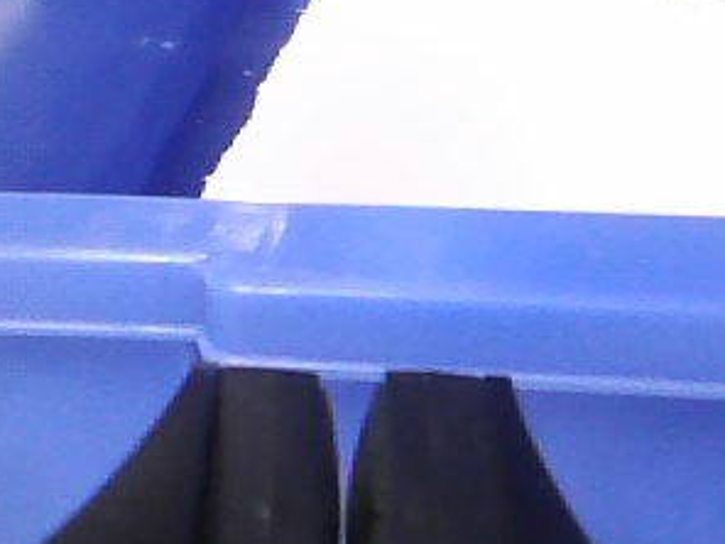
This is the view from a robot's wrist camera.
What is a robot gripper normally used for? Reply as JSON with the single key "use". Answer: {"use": "grasping and holding objects"}
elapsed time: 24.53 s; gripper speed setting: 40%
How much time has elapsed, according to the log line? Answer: 24.53 s
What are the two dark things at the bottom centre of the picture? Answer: The gripper's fingers
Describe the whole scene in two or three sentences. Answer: Two black gripper fingers reach up from the bottom of the view toward the rim of a blue plastic container. Beyond the rim there is a darker blue surface on the left and a very bright white area on the right.
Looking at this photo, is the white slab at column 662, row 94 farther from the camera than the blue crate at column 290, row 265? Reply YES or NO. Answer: YES
